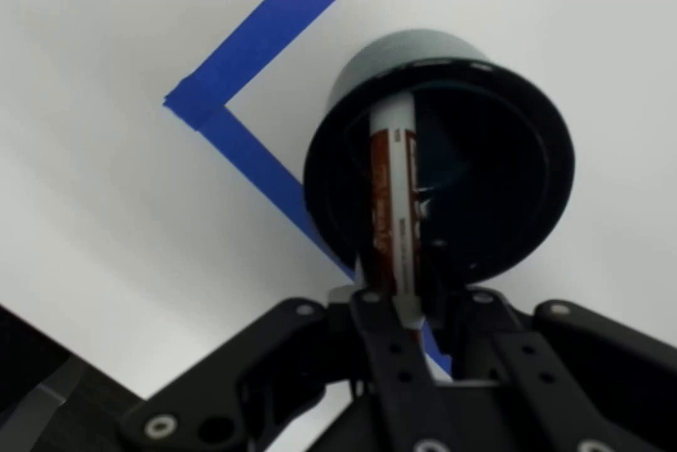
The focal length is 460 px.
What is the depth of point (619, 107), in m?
0.246
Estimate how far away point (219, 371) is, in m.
0.096
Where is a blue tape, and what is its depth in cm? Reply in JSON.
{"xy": [225, 73], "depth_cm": 25.1}
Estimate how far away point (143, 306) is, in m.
0.350
